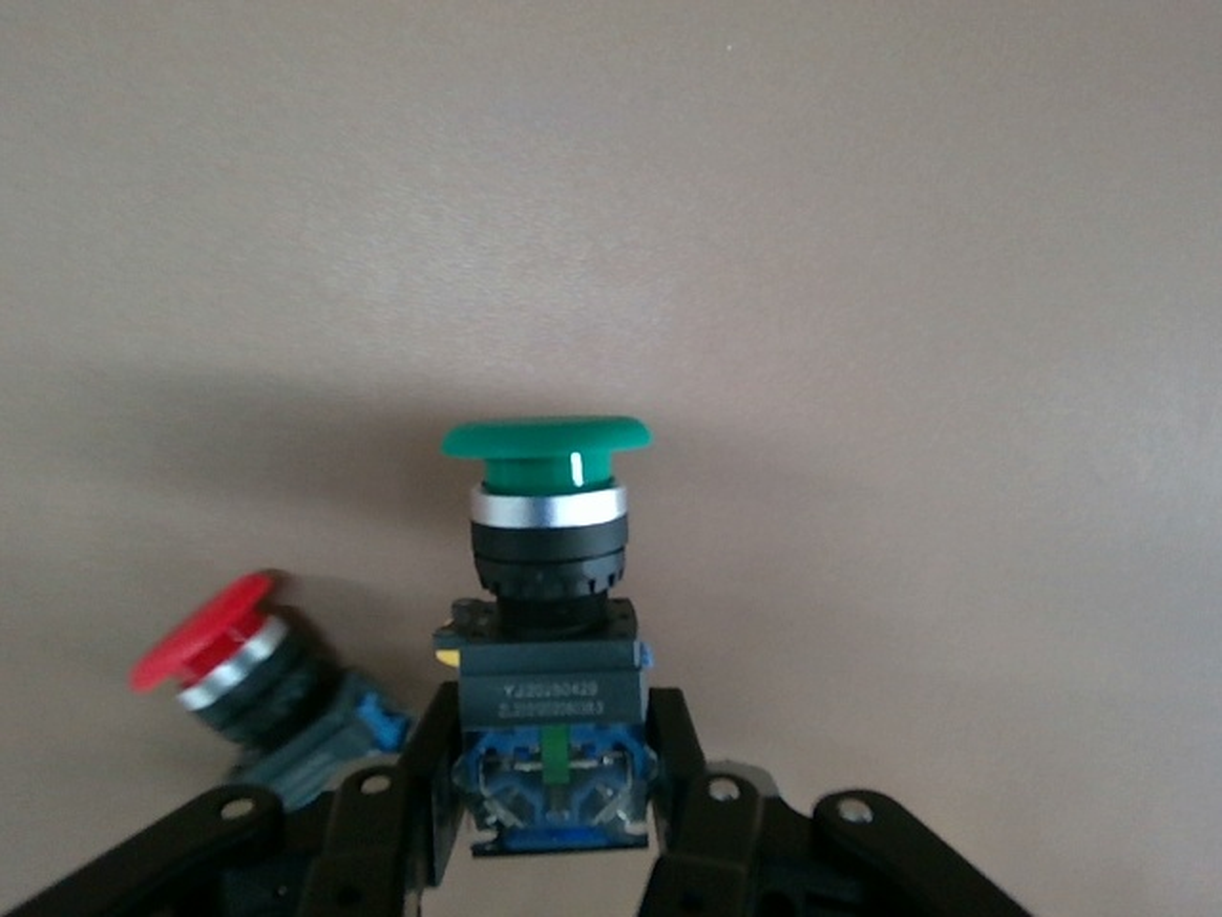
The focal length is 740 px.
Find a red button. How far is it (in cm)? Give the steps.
Location: (226, 621)
Edges: (191, 617), (226, 660)
Size in the image = sqrt((226 - 191)**2 + (660 - 617)**2) = 55 px
True size ~ 1.4 cm
Distance = focal length * true size / size in the image = 740 * 1.4 / 55 = 18.8 cm
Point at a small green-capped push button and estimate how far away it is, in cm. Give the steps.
Location: (541, 457)
Edges: (544, 417), (549, 493)
Size in the image = sqrt((549 - 544)**2 + (493 - 417)**2) = 76 px
True size ~ 1.4 cm
Distance = focal length * true size / size in the image = 740 * 1.4 / 76 = 13.6 cm
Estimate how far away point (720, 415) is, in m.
0.219
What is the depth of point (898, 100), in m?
0.215
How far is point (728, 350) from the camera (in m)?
0.217
